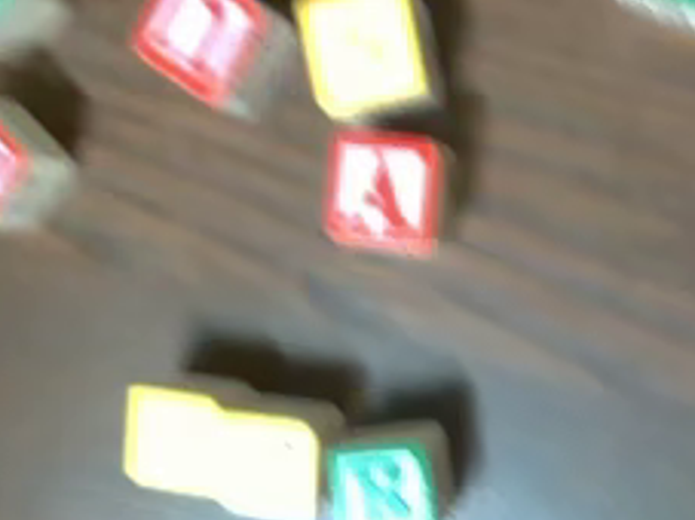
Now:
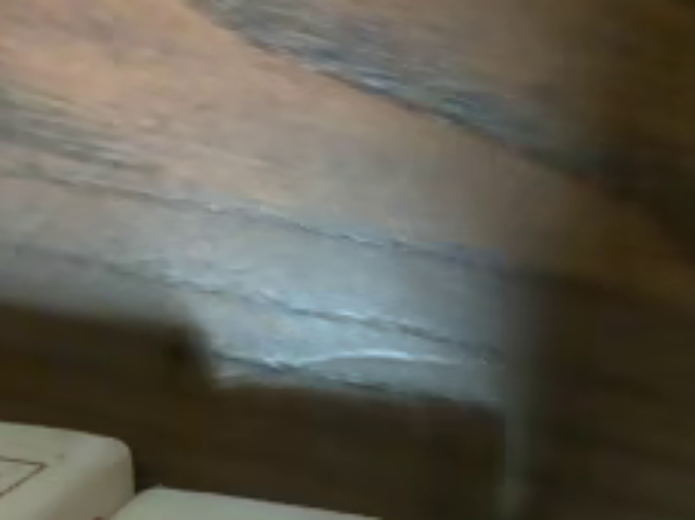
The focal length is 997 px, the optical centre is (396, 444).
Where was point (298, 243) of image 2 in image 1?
[473, 370]
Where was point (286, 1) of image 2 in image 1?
[475, 298]
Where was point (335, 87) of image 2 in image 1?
[488, 323]
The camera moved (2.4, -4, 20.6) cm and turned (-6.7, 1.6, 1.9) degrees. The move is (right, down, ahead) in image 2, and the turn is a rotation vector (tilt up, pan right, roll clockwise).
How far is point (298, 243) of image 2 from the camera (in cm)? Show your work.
Match in image 1: (473, 370)
Lens distortion: small
Without the rotation = (473, 370) rotated by (6.7, -1.6, -1.9) degrees = (442, 249)
Parallax in x = 442 - 298 = 144 px
Pixels from centre = 442 - 396 = 46 px
Depth = (focal length · move right - pixels from centre · move ahead) / parallax = (997 · 2.4 - 46 · 20.6) / 144 = (2392.8 - 947.6) / 144 = 1445.2 / 144 = 10.0 cm
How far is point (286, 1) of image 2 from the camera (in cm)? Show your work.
Match in image 1: (475, 298)
Lens distortion: small
Without the rotation = (475, 298) rotated by (6.7, -1.6, -1.9) degrees = (442, 174)
Parallax in y = 174 - 1 = 173 px
Pixels from centre = 174 - 444 = -270 px
Depth = (focal length · move down - pixels from centre · move ahead) / parallax = (997 · (-4) - (-270) · 20.6) / 173 = (-3988 - (-5562)) / 173 = 1574 / 173 = 9.1 cm
